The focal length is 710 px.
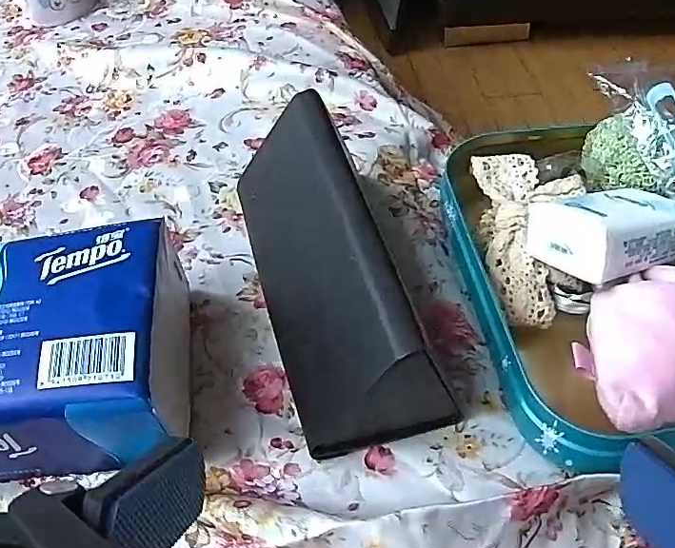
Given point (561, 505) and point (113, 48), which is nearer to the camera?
point (561, 505)

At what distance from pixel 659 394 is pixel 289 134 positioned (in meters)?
0.198

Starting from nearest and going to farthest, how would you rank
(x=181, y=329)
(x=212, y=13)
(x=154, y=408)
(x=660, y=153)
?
(x=154, y=408), (x=181, y=329), (x=660, y=153), (x=212, y=13)

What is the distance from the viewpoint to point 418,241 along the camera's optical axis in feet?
1.121

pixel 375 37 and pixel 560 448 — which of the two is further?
pixel 375 37

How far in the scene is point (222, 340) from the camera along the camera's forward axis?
31.6cm

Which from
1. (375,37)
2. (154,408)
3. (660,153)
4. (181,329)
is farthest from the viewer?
(375,37)

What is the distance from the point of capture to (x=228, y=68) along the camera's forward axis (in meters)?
0.440

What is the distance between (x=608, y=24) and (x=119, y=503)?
1.270 metres

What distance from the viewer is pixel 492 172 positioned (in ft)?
1.177

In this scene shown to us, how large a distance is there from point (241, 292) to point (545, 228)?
0.143 meters

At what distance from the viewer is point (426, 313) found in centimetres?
31.2

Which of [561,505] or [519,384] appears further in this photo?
[519,384]

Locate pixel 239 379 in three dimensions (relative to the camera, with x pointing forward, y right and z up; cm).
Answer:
(30.2, -4.3, -4.5)

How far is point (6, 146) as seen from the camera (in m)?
0.425

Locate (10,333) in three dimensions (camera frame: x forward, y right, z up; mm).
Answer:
(253, -126, -22)

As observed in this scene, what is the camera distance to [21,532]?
0.272 ft

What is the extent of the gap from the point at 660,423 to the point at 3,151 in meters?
0.406

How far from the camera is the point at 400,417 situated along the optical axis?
0.268m

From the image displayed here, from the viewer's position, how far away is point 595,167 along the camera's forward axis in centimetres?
35.6

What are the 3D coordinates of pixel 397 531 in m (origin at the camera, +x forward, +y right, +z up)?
(0.233, 0.019, -0.088)

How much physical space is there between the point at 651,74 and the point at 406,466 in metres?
0.236
